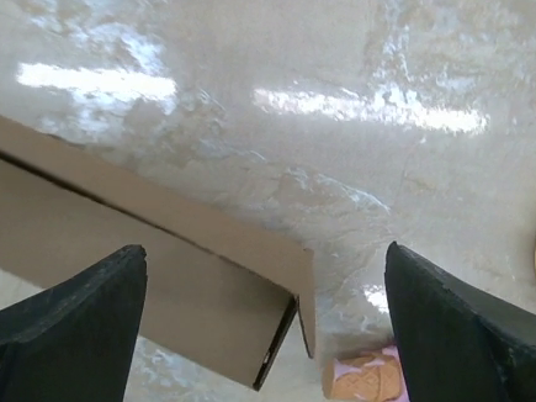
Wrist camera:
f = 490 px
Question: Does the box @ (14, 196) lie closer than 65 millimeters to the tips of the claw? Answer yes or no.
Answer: No

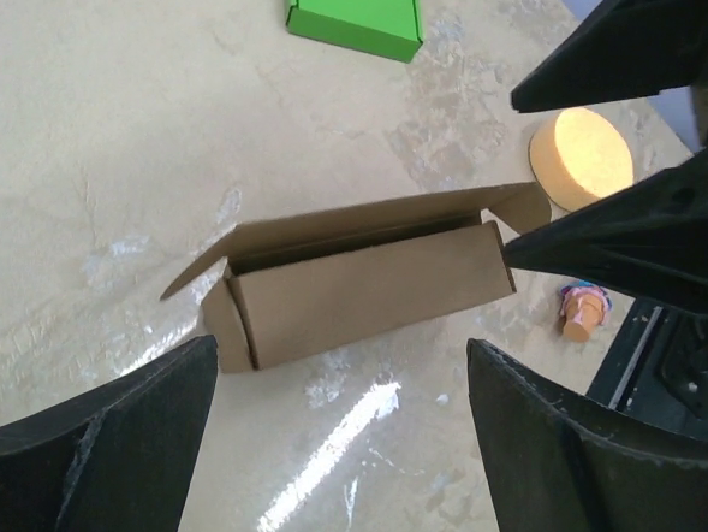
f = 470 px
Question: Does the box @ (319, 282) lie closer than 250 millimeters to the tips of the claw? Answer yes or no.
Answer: Yes

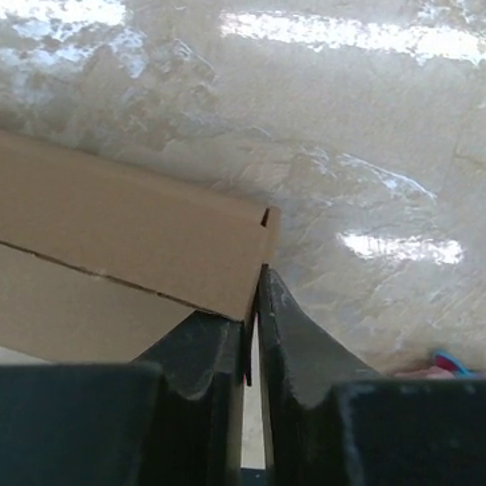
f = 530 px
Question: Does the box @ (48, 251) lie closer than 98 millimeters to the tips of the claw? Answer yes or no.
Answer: Yes

